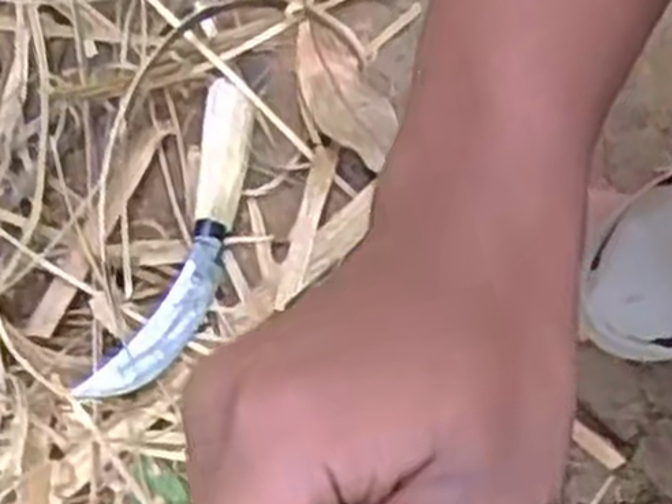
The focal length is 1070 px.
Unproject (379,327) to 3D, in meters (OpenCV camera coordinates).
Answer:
(0.009, 0.016, 0.225)

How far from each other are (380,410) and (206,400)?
0.123 ft

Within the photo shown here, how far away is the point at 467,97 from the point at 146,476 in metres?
0.33

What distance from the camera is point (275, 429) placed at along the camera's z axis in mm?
211

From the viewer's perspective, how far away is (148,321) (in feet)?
1.79

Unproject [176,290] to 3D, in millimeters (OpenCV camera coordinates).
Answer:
(-84, 20, 556)

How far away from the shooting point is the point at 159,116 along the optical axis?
60.2cm

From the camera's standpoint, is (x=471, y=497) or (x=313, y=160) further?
(x=313, y=160)

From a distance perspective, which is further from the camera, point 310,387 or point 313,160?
point 313,160

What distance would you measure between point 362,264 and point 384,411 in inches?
1.86

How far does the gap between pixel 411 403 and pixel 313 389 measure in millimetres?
20

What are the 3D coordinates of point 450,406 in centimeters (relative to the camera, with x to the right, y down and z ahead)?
(2.3, 3.1, 22.0)

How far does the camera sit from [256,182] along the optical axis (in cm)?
60.2

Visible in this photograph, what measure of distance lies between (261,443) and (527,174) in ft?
0.32

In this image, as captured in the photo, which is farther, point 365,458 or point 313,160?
point 313,160

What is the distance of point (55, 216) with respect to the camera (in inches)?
22.13

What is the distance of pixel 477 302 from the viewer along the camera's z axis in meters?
0.24

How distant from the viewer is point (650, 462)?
1.919ft

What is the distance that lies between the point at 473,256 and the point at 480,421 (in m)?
0.04

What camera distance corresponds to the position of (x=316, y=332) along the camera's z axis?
0.23 m

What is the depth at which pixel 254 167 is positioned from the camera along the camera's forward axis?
0.60 meters
